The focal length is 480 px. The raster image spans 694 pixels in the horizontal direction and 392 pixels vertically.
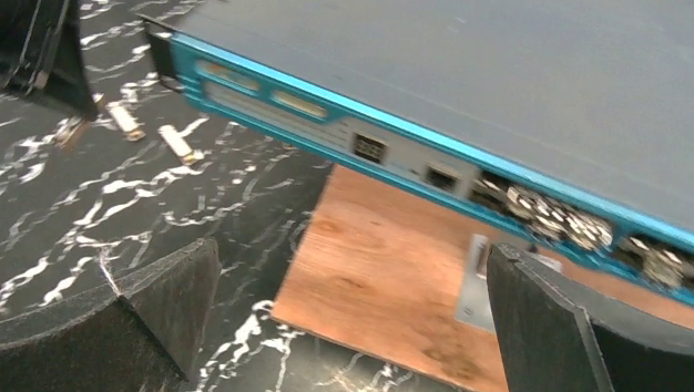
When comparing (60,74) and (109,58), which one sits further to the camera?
(109,58)

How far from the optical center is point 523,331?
0.360 ft

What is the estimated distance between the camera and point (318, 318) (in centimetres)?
46.7

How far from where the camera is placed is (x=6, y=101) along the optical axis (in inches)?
22.80

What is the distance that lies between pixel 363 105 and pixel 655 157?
0.419 feet

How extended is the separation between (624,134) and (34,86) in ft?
1.15

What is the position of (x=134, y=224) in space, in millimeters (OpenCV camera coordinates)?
(-222, 30, 516)

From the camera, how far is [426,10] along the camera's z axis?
0.24 m

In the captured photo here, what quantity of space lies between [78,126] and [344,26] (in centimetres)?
45.8

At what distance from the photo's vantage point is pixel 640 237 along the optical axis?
0.19m

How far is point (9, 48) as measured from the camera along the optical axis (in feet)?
1.03

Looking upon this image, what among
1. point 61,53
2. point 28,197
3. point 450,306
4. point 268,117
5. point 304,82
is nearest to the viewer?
point 304,82

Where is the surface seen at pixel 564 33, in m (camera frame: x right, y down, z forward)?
(0.114, -0.085, 0.244)

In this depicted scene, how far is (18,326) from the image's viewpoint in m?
0.09

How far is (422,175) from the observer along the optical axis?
216mm

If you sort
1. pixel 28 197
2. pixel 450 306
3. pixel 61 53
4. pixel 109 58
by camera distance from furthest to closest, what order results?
pixel 109 58 > pixel 28 197 > pixel 450 306 > pixel 61 53

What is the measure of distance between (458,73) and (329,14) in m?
0.07

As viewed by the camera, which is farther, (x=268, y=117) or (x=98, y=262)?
(x=98, y=262)

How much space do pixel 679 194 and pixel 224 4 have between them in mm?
218

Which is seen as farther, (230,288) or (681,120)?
(230,288)

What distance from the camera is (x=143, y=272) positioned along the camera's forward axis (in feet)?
0.37

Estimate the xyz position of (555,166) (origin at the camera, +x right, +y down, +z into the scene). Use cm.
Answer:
(8.5, -1.2, 19.1)

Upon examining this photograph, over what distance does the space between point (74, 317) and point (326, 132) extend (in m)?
0.15
